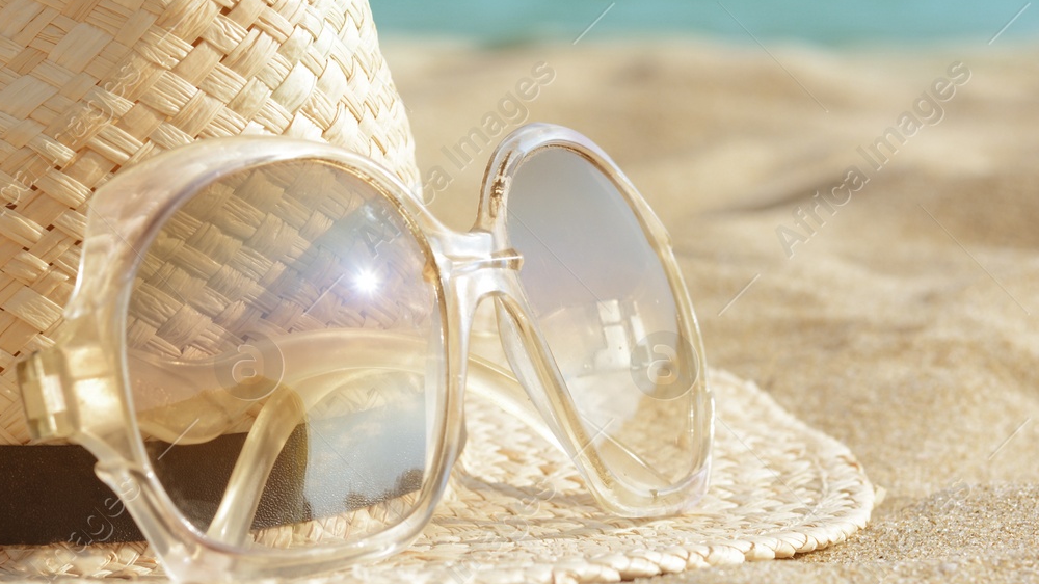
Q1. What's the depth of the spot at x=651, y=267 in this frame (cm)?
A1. The spot at x=651, y=267 lies at roughly 38.9 centimeters from the camera.

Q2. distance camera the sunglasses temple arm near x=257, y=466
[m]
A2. In camera coordinates, the sunglasses temple arm near x=257, y=466 has a depth of 0.313 meters.

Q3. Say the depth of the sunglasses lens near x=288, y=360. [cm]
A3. The sunglasses lens near x=288, y=360 has a depth from the camera of 31.8 centimeters.

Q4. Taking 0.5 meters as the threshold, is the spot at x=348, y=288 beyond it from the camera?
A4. No.

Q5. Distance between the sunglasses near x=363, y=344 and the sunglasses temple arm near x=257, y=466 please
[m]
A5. A string stretched from the sunglasses near x=363, y=344 to the sunglasses temple arm near x=257, y=466 would measure 0.027 meters.

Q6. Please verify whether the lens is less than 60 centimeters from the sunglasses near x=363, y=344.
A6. Yes.

